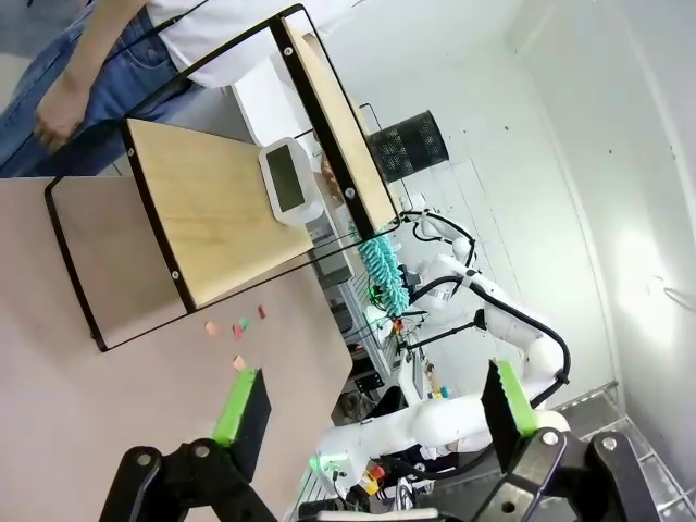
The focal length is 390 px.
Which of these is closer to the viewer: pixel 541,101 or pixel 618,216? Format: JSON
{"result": "pixel 618,216"}
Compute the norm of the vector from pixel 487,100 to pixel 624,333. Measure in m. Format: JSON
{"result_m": 2.54}
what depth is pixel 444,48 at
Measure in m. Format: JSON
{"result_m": 3.14}
